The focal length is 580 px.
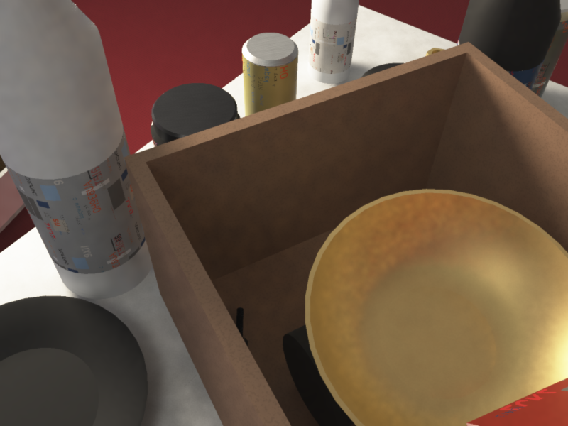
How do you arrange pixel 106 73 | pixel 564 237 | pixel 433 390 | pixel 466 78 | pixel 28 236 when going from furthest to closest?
pixel 28 236, pixel 466 78, pixel 564 237, pixel 106 73, pixel 433 390

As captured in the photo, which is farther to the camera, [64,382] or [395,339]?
[64,382]

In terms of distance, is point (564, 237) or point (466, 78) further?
point (466, 78)

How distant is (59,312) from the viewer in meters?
0.491

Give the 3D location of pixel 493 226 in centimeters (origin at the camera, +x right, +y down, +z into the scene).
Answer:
(14.3, 0.9, 39.5)

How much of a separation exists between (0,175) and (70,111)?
1123 millimetres

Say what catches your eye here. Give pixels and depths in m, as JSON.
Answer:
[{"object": "bowl", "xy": [437, 309], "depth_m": 0.392}]

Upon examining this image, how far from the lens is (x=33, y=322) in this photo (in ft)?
1.599

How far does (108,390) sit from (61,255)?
115mm

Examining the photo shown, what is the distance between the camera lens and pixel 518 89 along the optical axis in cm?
44.7

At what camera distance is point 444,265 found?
1.332ft

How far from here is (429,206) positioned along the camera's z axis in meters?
0.398

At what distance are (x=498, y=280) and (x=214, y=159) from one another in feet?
0.709

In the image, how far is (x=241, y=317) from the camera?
0.493 m

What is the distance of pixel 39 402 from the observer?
0.452 m

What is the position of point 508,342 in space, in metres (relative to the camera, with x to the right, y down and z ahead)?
(0.148, 0.085, 0.381)

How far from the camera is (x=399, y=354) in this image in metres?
0.373

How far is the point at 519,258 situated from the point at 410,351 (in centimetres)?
9.8
